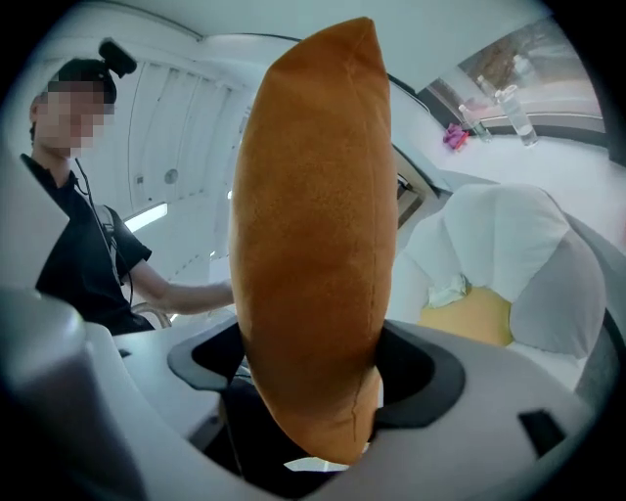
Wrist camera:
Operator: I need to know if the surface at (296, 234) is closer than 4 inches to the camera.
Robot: Yes
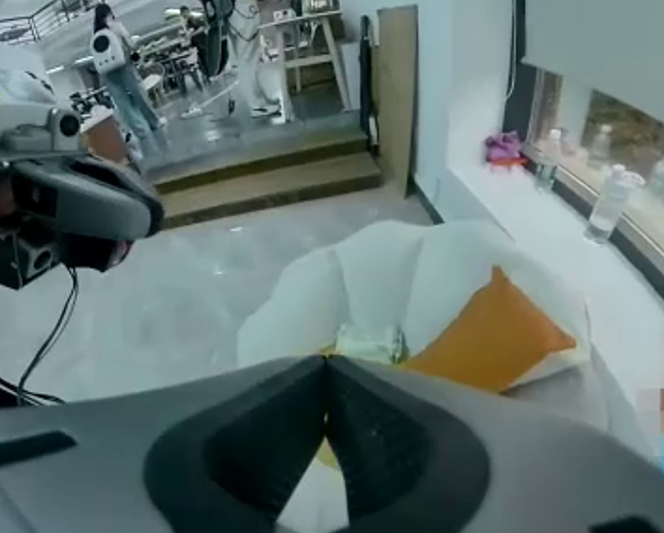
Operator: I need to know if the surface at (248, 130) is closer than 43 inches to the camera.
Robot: No
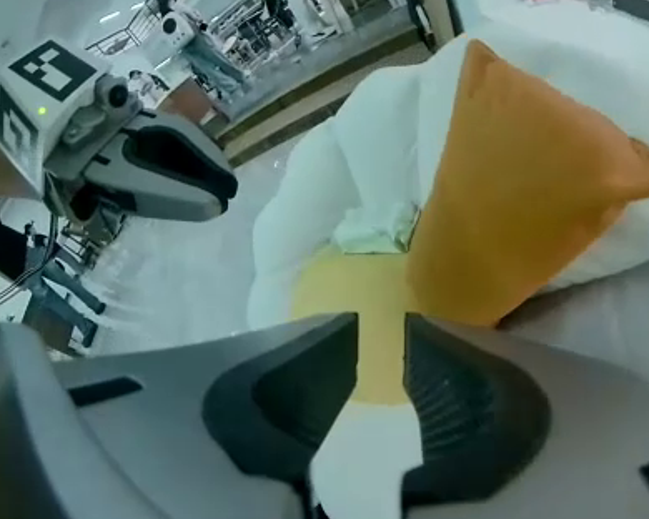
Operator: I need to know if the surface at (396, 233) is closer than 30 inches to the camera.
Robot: Yes
